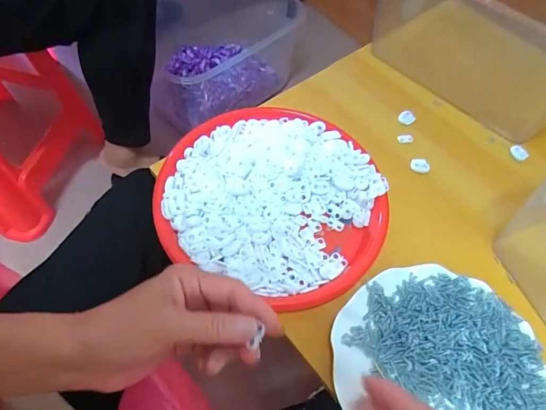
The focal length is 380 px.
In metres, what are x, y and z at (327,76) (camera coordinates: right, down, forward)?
(0.074, -0.173, 0.504)

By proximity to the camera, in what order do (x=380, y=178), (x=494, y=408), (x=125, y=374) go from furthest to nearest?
(x=380, y=178), (x=494, y=408), (x=125, y=374)

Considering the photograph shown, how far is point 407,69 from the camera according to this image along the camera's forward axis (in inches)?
23.59

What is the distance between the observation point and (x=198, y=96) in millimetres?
989

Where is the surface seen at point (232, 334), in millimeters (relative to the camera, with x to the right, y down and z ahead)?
(-26, 84, 242)

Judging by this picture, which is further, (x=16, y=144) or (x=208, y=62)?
(x=16, y=144)

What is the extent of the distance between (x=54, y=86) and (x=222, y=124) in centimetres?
78.3

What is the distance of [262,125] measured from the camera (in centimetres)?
43.4

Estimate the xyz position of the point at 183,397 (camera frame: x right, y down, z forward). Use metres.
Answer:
(-0.127, 0.273, 0.534)

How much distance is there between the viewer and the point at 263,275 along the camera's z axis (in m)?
0.364

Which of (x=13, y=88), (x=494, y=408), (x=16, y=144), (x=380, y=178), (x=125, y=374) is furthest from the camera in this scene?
(x=16, y=144)

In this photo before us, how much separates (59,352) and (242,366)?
2.027 feet

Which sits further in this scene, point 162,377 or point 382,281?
point 162,377

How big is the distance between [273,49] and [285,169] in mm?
768

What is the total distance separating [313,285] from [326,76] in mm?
288

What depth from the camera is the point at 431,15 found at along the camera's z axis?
0.554m

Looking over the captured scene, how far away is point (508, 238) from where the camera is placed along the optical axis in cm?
40.1

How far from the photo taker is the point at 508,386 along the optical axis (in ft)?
1.040

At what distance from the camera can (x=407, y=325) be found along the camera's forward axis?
34.2 centimetres

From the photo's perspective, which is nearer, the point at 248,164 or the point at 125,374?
the point at 125,374

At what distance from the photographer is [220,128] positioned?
424 mm

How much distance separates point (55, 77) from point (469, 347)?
1.060 metres

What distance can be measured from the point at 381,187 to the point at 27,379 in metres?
0.336
